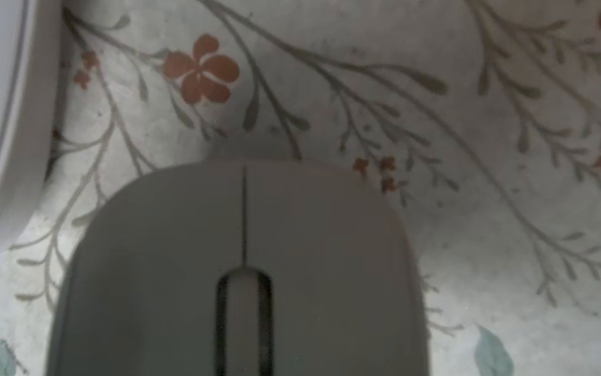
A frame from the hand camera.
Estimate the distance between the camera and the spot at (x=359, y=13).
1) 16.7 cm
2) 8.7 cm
2)
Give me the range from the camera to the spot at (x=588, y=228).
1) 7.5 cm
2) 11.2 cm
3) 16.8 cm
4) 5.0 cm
2)
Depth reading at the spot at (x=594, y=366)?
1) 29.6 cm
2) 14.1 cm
2)
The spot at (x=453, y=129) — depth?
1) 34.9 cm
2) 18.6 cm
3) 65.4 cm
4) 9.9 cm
4)
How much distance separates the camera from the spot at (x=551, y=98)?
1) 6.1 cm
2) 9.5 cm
2)
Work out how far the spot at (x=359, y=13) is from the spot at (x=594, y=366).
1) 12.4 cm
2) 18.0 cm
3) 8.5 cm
1)
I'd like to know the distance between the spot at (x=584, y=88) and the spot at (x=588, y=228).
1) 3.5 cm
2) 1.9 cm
1)
